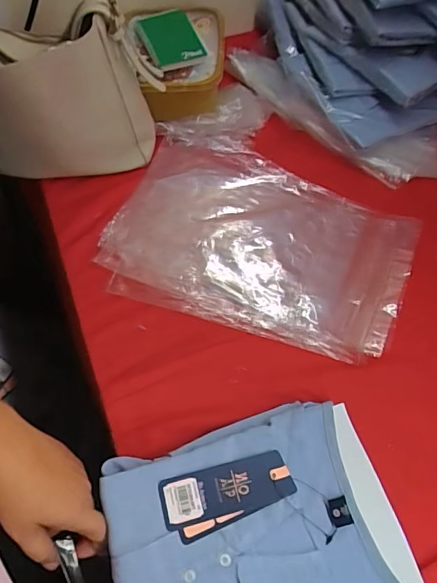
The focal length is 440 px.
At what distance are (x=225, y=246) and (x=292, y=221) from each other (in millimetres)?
108

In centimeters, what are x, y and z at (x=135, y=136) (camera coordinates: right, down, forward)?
(-11.8, -22.2, 63.1)

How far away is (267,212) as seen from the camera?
643 mm

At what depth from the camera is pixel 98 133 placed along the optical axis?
0.60m

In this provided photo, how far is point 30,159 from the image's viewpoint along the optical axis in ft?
1.98

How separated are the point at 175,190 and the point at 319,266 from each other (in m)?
0.24

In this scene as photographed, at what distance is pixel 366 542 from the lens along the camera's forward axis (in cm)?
41.9

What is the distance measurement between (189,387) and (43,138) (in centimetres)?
36.2

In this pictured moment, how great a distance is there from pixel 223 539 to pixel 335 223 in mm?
432

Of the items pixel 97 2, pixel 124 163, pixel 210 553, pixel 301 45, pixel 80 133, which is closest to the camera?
pixel 210 553

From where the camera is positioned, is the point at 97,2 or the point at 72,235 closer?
the point at 97,2

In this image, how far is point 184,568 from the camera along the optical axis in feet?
1.28

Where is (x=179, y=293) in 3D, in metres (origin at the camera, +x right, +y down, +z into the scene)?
(-0.050, 0.003, 0.565)

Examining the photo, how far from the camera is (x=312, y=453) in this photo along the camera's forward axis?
456mm

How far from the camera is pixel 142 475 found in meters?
0.43

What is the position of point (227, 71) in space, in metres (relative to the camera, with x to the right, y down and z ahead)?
(0.016, -0.387, 0.778)

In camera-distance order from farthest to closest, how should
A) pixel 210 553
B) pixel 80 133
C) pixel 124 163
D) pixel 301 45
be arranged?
1. pixel 301 45
2. pixel 124 163
3. pixel 80 133
4. pixel 210 553

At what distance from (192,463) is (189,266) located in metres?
0.25

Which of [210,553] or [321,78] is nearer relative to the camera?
[210,553]

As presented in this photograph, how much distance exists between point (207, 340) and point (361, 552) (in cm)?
26.7

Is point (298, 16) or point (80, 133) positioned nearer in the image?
point (80, 133)

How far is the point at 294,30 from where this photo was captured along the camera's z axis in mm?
754

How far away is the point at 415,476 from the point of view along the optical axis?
47.5 centimetres
